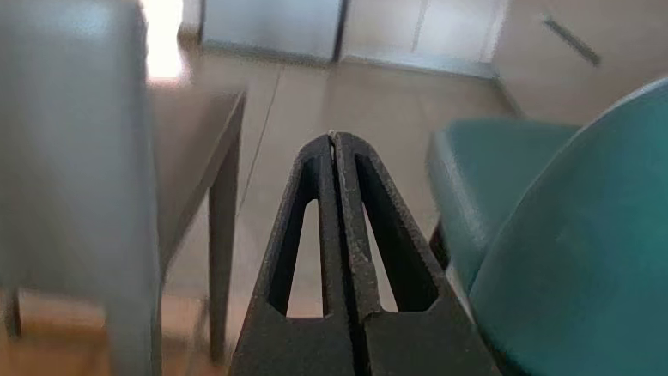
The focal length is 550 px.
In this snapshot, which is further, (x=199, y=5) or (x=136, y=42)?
(x=199, y=5)

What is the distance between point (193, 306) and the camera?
1148mm

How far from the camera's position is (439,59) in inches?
99.54

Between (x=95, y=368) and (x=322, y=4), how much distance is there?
5.867 feet

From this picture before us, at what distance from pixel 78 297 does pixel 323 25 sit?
212.6 cm

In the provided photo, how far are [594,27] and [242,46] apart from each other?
1428 millimetres

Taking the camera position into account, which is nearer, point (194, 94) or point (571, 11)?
point (194, 94)

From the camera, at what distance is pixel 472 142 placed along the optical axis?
0.64 m

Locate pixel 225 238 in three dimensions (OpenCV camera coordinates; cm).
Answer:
(-17.4, 8.0, 87.8)

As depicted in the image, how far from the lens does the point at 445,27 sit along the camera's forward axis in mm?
2439

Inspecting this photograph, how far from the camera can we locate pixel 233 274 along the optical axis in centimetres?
127.9

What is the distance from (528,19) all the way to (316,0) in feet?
2.78

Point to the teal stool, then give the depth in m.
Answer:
(664, 253), 0.338 m

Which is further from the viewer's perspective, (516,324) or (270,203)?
(270,203)

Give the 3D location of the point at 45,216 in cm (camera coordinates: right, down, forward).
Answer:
(-20.0, 2.0, 36.9)

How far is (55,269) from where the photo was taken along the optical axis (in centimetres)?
39.4

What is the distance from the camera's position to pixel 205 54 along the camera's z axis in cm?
235.4

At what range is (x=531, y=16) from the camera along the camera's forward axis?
6.907ft
